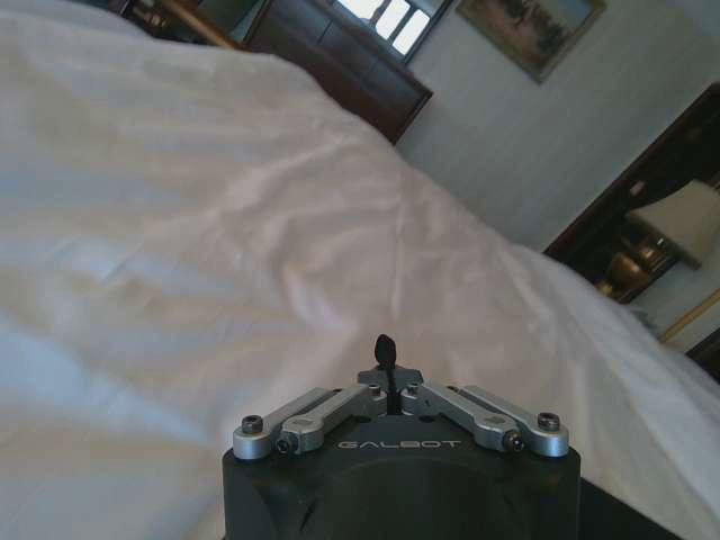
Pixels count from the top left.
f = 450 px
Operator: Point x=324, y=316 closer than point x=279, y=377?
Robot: No
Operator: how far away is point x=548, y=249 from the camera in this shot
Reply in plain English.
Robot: That's 11.8 feet.
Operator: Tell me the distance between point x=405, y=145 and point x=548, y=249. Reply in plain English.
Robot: About 4.7 feet, straight-line.
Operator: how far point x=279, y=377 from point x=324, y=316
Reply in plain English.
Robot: 0.3 feet or so.
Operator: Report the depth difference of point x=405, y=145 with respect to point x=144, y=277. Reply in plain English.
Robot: Something like 10.3 feet.
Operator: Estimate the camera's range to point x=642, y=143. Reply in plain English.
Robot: Point x=642, y=143 sits about 10.8 feet away.
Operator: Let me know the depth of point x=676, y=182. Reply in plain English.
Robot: Looks like 10.4 feet.
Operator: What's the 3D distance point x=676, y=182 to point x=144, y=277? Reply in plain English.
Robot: Best guess: 12.5 feet.
